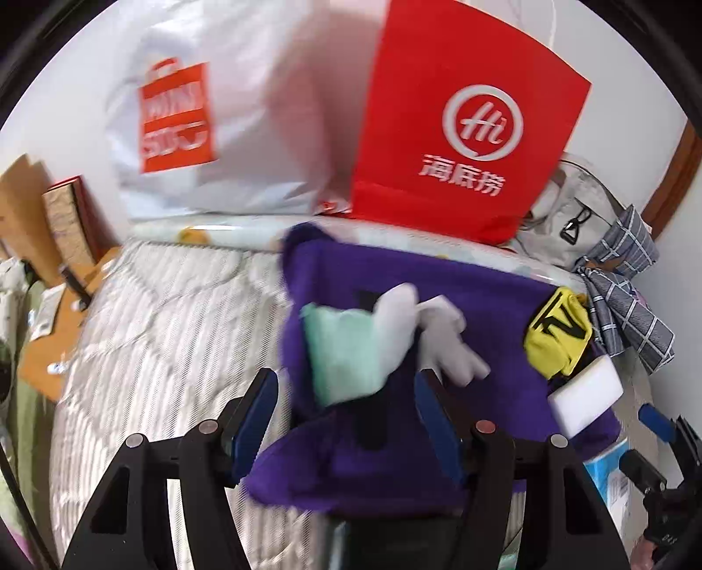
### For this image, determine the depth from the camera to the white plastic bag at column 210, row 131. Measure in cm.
16cm

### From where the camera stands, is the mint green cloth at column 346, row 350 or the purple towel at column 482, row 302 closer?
the mint green cloth

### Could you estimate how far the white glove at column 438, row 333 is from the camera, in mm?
192mm

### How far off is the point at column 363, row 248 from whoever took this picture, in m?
0.23m

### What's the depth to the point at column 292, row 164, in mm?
219mm

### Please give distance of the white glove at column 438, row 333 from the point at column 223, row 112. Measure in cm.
24cm

